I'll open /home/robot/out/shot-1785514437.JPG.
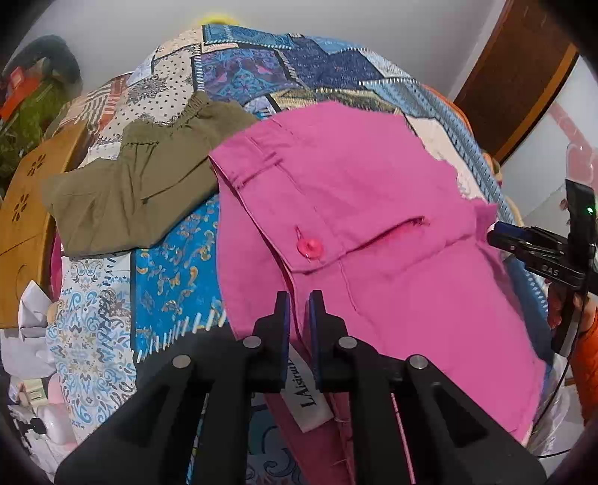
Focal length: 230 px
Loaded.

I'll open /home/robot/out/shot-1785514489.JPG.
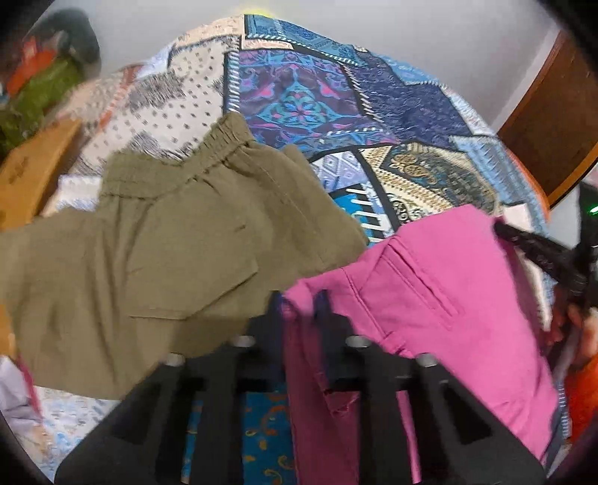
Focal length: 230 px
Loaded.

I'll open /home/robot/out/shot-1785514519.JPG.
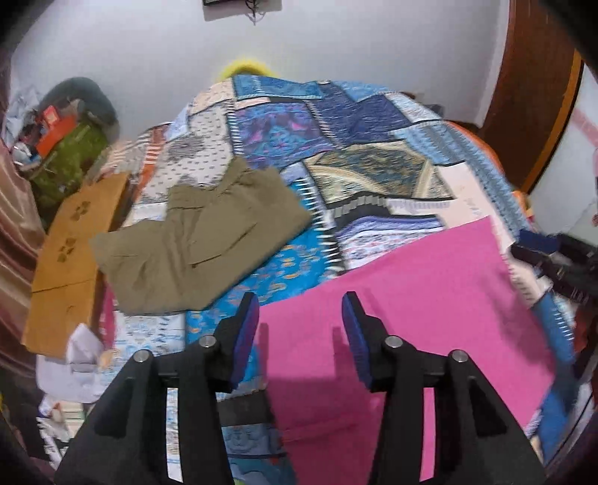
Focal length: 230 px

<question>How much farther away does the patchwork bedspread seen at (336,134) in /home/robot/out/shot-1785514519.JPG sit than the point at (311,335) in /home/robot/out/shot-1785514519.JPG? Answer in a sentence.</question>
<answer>The depth gap between the point at (311,335) in /home/robot/out/shot-1785514519.JPG and the farther patchwork bedspread seen at (336,134) in /home/robot/out/shot-1785514519.JPG is 296mm.</answer>
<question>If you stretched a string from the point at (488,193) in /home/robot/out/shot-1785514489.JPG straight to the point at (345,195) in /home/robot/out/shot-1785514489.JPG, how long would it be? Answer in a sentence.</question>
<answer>A straight line from the point at (488,193) in /home/robot/out/shot-1785514489.JPG to the point at (345,195) in /home/robot/out/shot-1785514489.JPG would be 216mm long.</answer>
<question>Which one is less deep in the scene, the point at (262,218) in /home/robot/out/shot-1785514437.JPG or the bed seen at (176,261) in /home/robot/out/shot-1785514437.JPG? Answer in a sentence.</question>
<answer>Of the bed seen at (176,261) in /home/robot/out/shot-1785514437.JPG and the point at (262,218) in /home/robot/out/shot-1785514437.JPG, the one nearer the lens is the point at (262,218) in /home/robot/out/shot-1785514437.JPG.</answer>
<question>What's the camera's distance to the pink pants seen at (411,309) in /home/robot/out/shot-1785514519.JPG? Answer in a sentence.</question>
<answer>The pink pants seen at (411,309) in /home/robot/out/shot-1785514519.JPG sits 171mm from the camera.</answer>
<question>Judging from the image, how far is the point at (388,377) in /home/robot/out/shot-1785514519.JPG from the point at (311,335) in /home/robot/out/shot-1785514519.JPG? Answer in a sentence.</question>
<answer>The vector from the point at (388,377) in /home/robot/out/shot-1785514519.JPG to the point at (311,335) in /home/robot/out/shot-1785514519.JPG has a length of 103mm.</answer>
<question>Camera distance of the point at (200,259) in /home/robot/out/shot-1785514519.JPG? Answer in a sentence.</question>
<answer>Measured from the camera, the point at (200,259) in /home/robot/out/shot-1785514519.JPG is 313mm away.</answer>
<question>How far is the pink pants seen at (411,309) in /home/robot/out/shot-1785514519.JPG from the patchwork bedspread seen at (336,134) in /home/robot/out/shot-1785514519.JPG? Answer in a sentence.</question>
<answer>Measured in 3D, the distance from the pink pants seen at (411,309) in /home/robot/out/shot-1785514519.JPG to the patchwork bedspread seen at (336,134) in /home/robot/out/shot-1785514519.JPG is 406mm.</answer>
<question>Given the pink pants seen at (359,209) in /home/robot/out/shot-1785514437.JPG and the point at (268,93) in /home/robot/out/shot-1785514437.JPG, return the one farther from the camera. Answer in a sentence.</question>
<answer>When the pink pants seen at (359,209) in /home/robot/out/shot-1785514437.JPG and the point at (268,93) in /home/robot/out/shot-1785514437.JPG are compared by camera distance, the farther is the point at (268,93) in /home/robot/out/shot-1785514437.JPG.</answer>
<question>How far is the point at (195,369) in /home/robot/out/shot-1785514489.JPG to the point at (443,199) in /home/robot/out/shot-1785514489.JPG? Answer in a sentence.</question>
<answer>In the real scene, the point at (195,369) in /home/robot/out/shot-1785514489.JPG and the point at (443,199) in /home/robot/out/shot-1785514489.JPG are separated by 181mm, point to point.</answer>
